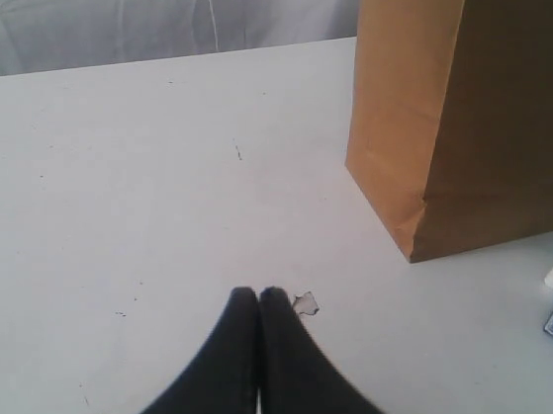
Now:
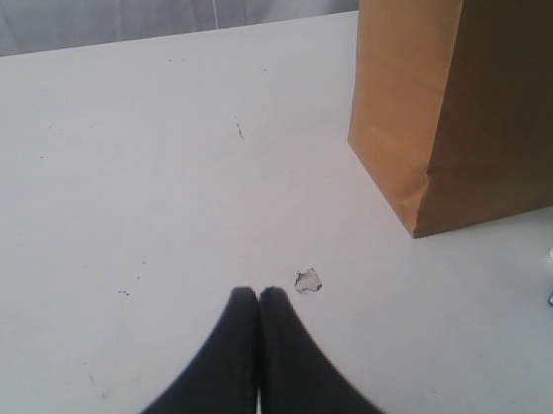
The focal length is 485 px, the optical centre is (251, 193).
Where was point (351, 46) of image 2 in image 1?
[349, 72]
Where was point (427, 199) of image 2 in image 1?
[424, 224]
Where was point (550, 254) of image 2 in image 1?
[544, 281]
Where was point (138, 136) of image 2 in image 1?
[137, 156]
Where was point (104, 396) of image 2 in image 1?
out of view
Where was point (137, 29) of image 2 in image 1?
[138, 50]
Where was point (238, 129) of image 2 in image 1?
[237, 151]
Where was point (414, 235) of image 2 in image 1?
[411, 260]
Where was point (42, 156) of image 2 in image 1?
[41, 174]
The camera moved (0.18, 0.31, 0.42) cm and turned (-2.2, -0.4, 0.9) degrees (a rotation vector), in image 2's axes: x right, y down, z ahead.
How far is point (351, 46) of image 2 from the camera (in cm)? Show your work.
In image 1: (349, 72)
Lens distortion: small
With the camera's turn undone = (349, 72) rotated by (2.2, 0.4, -0.9) degrees = (351, 50)
Parallax in y = 50 − 46 = 4 px, too small to triangulate
Depth by eye ≈ 66.8 cm
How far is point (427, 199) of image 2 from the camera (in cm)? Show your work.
In image 1: (424, 224)
Lens distortion: small
With the camera's turn undone = (424, 224) rotated by (2.2, 0.4, -0.9) degrees = (428, 203)
Parallax in y = 203 − 199 = 4 px, too small to triangulate
Depth by eye ≈ 37.5 cm
